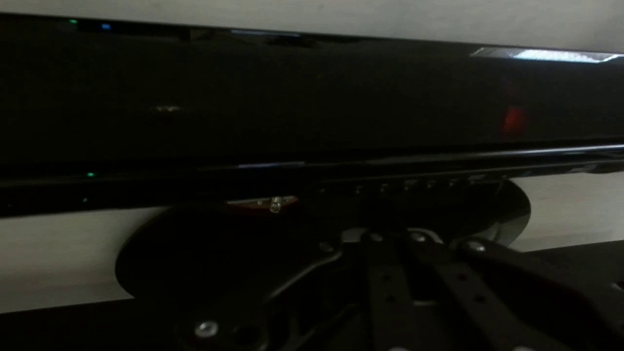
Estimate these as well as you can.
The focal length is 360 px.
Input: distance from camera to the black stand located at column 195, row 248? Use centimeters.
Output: 26.9
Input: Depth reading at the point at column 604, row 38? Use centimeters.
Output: 25.4
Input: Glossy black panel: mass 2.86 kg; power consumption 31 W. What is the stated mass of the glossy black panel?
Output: The stated mass of the glossy black panel is 2.86 kg.
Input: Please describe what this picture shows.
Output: The picture shows a dim, close view of a long, glossy black panel above a rounded black base, with a dark mechanical gripper fitted with metal screws in the foreground.
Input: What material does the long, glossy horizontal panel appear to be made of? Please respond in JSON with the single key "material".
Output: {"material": "plastic"}
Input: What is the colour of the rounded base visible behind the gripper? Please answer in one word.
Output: Black
